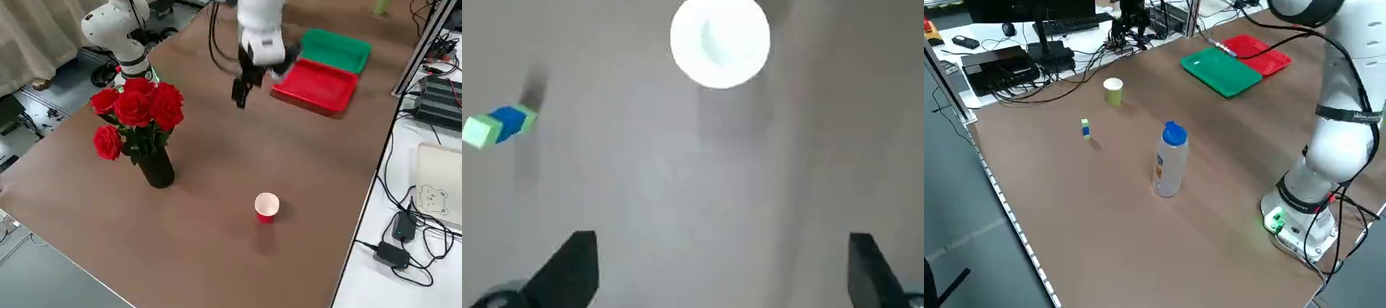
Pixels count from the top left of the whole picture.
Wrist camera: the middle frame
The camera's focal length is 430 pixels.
In this picture, the small green-and-blue block at x=498, y=127 is left of the gripper or right?
Answer:
left
if the hand moves 0.14 m straight ahead, does it still fall short of the small green-and-blue block at x=498, y=127
Answer:
Yes.
